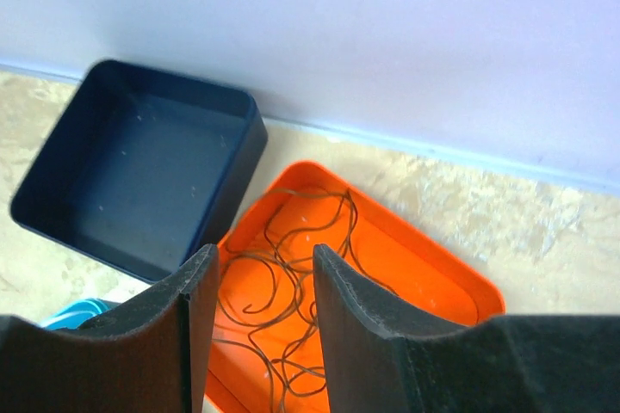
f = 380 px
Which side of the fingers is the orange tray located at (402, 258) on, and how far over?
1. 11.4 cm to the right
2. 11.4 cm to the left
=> 1
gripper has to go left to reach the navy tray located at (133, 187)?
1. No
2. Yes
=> 2
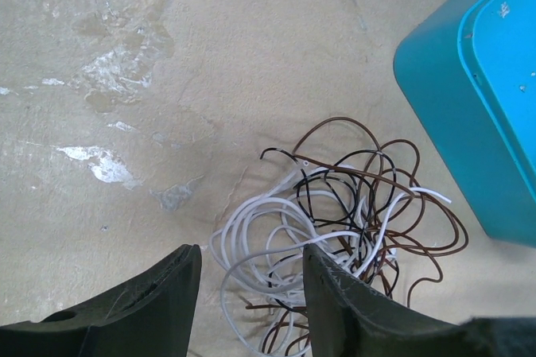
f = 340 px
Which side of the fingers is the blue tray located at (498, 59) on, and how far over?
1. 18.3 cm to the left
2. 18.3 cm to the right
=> 2
